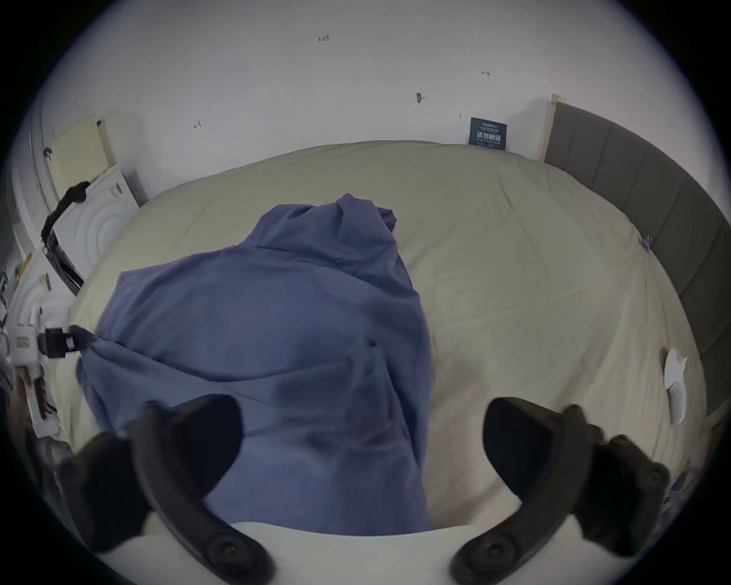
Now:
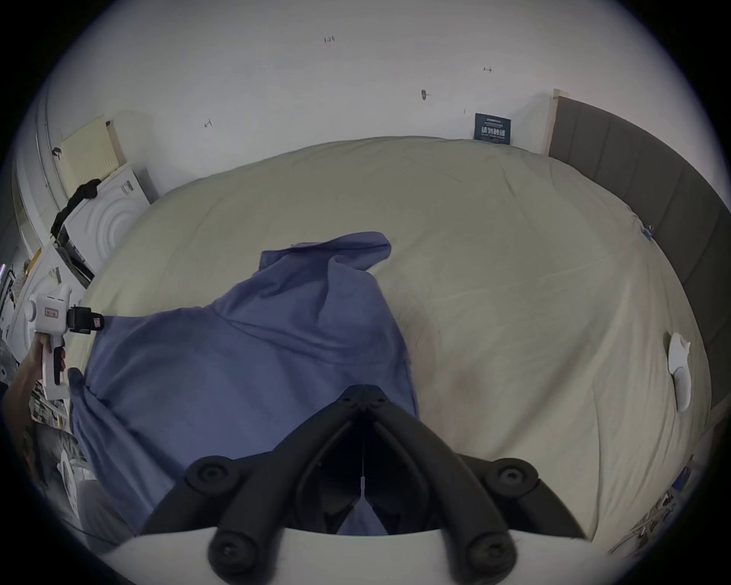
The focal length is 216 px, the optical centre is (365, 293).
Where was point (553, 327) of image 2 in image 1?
[550, 354]
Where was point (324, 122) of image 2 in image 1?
[316, 124]
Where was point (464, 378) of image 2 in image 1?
[461, 412]
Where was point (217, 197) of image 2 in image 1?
[205, 203]
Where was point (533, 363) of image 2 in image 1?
[530, 394]
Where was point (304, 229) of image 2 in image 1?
hidden
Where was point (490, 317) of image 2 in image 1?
[488, 347]
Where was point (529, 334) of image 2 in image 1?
[527, 363]
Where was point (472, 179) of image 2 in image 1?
[469, 190]
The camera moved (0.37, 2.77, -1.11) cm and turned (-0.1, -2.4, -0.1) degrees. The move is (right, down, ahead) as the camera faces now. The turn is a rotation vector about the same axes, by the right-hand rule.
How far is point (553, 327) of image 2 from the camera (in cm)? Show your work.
In image 1: (550, 354)
Lens distortion: too large to triangulate
Depth: about 16.4 cm
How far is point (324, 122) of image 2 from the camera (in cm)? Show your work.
In image 1: (316, 124)
Lens distortion: too large to triangulate
Depth: about 69.7 cm
